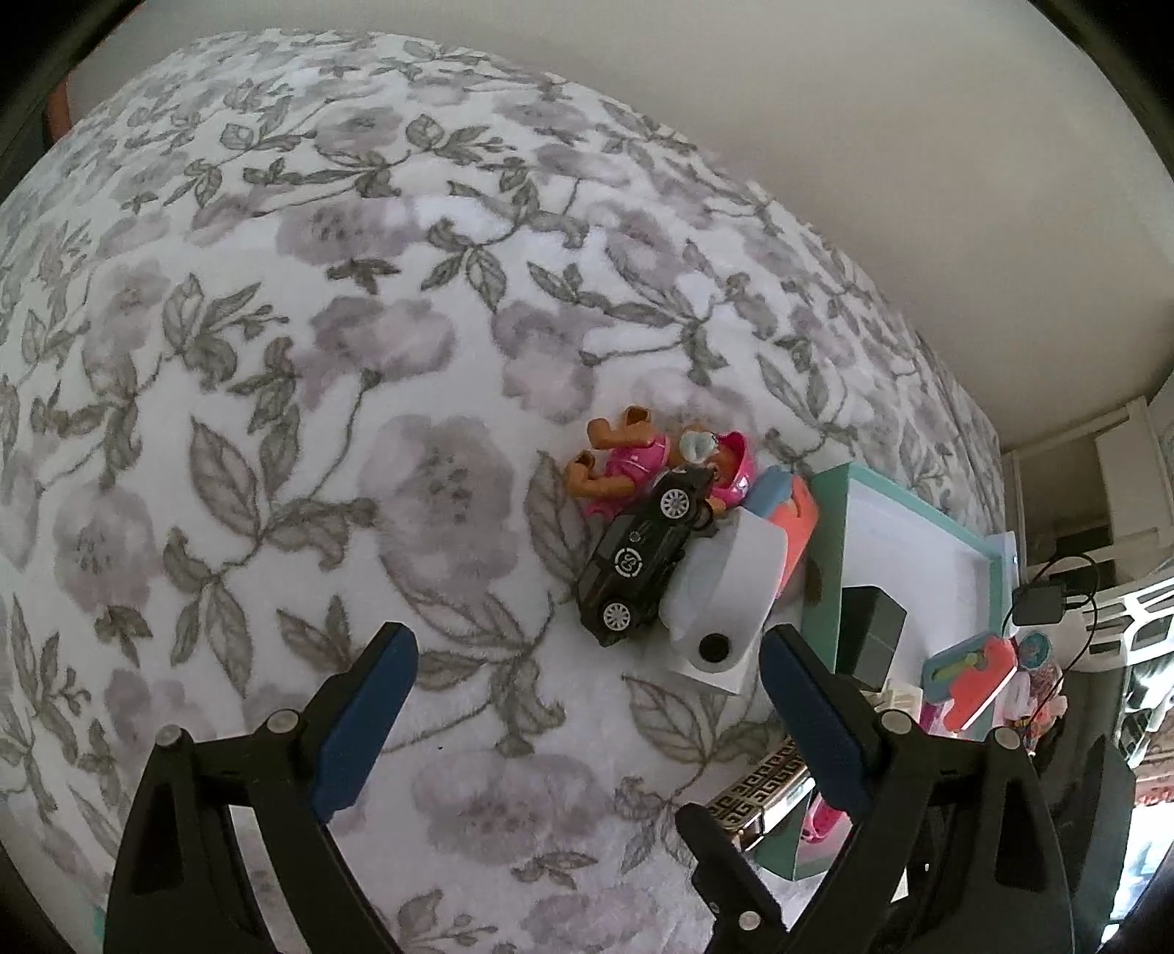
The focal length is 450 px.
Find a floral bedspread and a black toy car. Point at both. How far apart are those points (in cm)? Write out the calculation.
Floral bedspread: pixel (323, 296), depth ≈ 16.5 cm
Black toy car: pixel (621, 584), depth ≈ 15.5 cm
Difference in the image plane ≈ 18.0 cm
Depth difference = 16.5 - 15.5 = 1.0 cm
Total distance = sqrt(difference in the image plane^2 + depth difference^2) = sqrt(18.0^2 + 1.0^2) = 18.0 cm
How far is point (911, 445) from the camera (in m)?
0.289
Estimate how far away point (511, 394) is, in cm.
18.8
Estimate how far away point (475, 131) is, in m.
0.219
